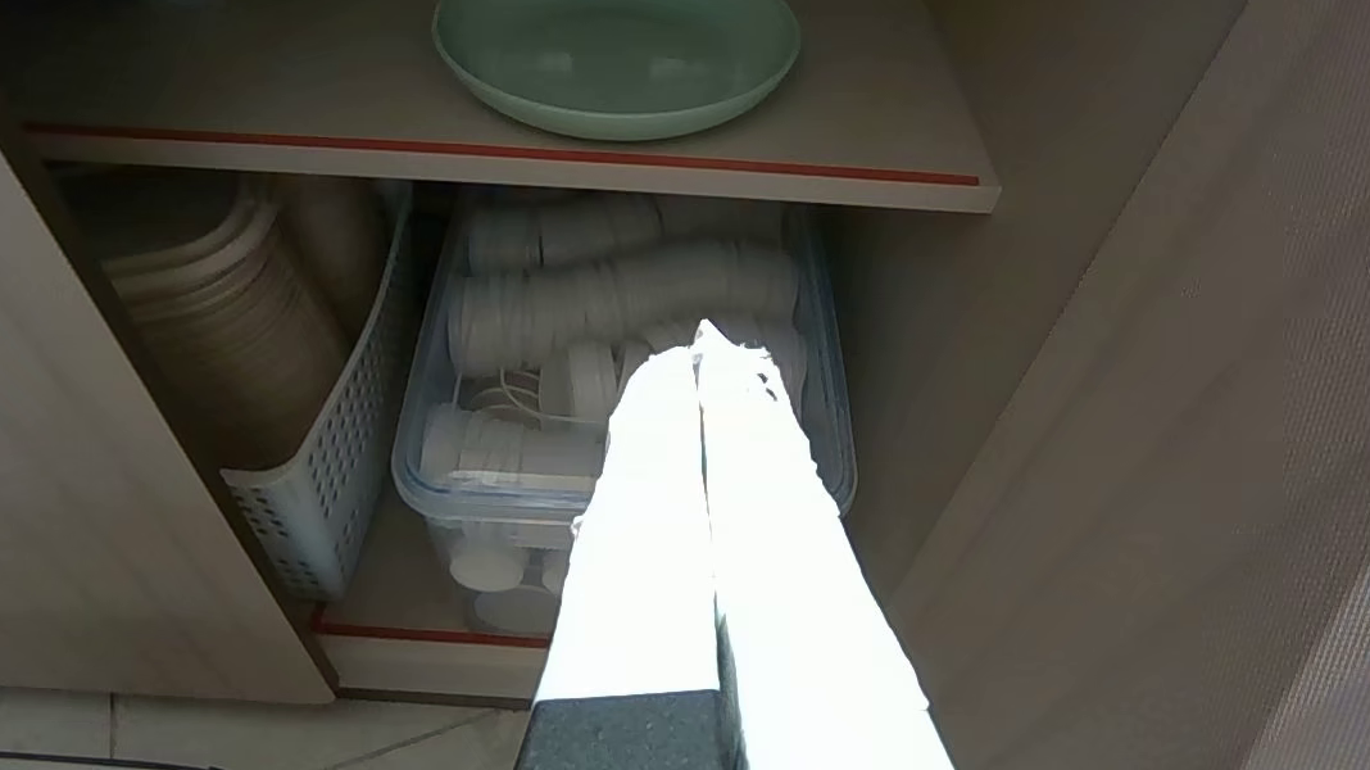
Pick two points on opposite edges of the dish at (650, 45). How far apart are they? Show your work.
Real size ≈ 19.7 cm
Endpoints: (435, 45), (801, 45)
Size in pixels = 801 − 435 = 366 px
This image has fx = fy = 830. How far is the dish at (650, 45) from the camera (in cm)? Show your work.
Distance = focal length × real size ÷ size in pixels = 830 × 19.7 ÷ 366 = 44.7 cm
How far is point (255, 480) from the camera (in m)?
0.55
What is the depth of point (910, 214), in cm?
49.1
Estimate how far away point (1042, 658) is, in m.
0.34
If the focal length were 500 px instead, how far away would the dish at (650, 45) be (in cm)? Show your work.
Distance = focal length × real size ÷ size in pixels = 500 × 19.7 ÷ 366 = 26.9 cm
